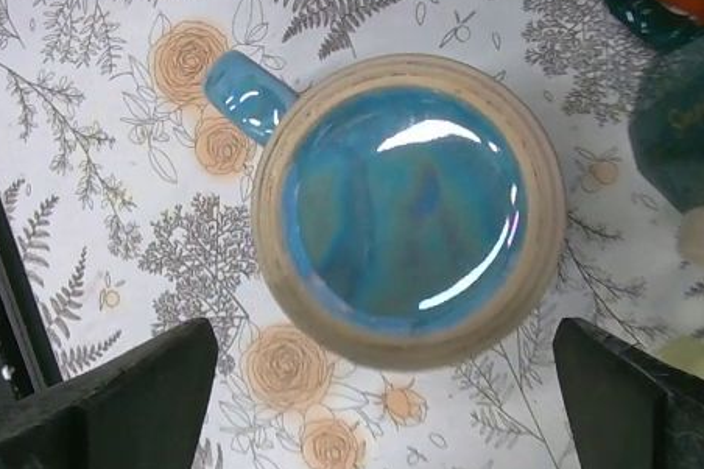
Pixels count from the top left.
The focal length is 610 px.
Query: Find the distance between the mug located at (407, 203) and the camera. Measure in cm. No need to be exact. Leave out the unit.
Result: 16
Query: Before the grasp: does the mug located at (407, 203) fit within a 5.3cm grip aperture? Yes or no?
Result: no
